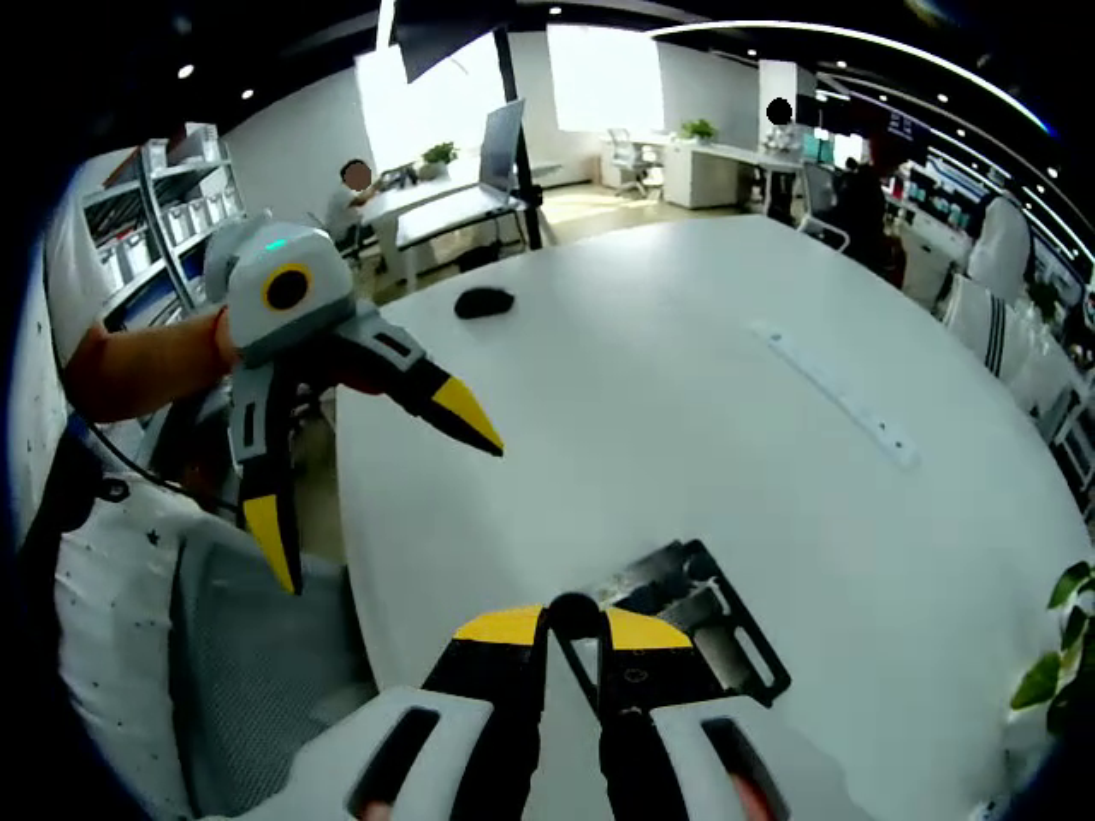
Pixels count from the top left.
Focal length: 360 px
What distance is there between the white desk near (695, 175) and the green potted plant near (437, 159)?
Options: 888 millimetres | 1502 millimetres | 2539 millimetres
2539 millimetres
